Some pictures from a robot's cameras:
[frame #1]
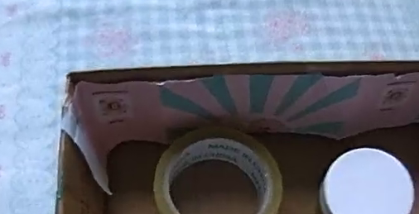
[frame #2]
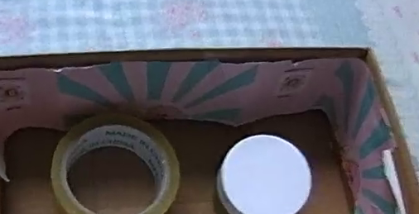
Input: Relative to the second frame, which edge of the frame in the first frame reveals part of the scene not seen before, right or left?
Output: left
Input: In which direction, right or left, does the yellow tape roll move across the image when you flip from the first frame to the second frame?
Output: left
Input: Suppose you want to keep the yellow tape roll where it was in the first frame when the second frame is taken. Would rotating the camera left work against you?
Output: no
